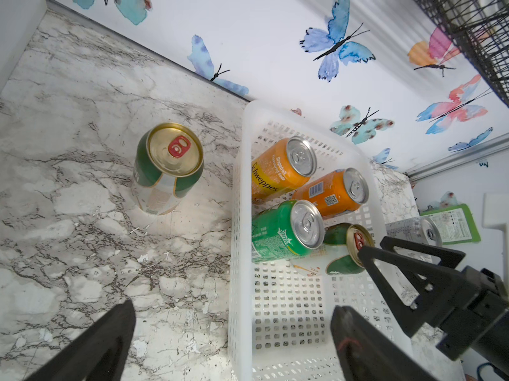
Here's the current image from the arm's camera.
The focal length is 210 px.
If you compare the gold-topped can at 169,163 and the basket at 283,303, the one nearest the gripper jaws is the gold-topped can.
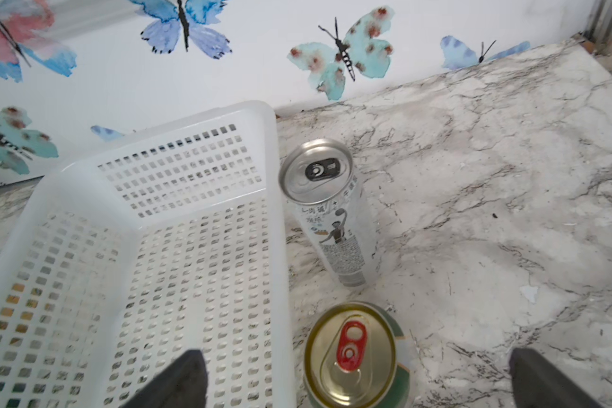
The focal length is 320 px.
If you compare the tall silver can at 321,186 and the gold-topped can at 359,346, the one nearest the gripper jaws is the gold-topped can.
